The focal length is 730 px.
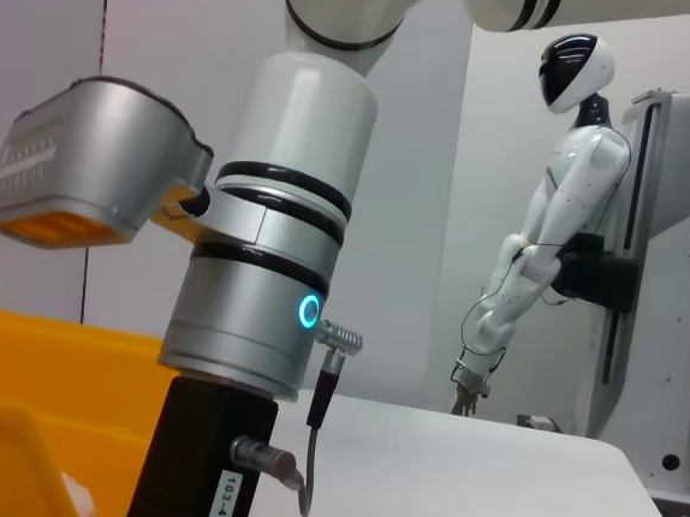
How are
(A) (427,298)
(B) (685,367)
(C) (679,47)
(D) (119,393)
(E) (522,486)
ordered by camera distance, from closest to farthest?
(D) (119,393) → (E) (522,486) → (A) (427,298) → (B) (685,367) → (C) (679,47)

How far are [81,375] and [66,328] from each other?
0.031 metres

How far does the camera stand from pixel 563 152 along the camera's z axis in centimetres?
197.8

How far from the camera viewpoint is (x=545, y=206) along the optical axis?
2.062 m

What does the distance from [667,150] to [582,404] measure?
0.733 metres

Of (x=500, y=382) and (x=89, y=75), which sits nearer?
(x=89, y=75)

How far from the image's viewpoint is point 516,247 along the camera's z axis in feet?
6.799

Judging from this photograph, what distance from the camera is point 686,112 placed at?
1887mm

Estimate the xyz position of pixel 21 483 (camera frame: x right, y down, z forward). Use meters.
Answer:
(-0.145, 0.101, 0.328)

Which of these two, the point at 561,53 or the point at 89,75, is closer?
the point at 89,75

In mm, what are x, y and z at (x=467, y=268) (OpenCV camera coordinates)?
(443, 37, 2669)

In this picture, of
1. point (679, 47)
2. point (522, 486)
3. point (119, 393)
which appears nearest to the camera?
point (119, 393)

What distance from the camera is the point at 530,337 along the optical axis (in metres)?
2.734

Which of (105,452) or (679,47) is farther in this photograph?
(679,47)

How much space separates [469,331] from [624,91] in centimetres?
117.3

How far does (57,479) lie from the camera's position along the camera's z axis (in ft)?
1.051

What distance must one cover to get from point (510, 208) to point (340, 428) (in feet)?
6.737

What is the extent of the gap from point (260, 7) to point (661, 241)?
148.1 centimetres

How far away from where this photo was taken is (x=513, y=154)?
2.610 m

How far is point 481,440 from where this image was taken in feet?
2.321

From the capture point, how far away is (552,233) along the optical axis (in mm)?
1861

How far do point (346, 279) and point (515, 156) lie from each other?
193.2 centimetres

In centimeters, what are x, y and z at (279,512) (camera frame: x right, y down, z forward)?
(-4.6, 17.7, 51.1)
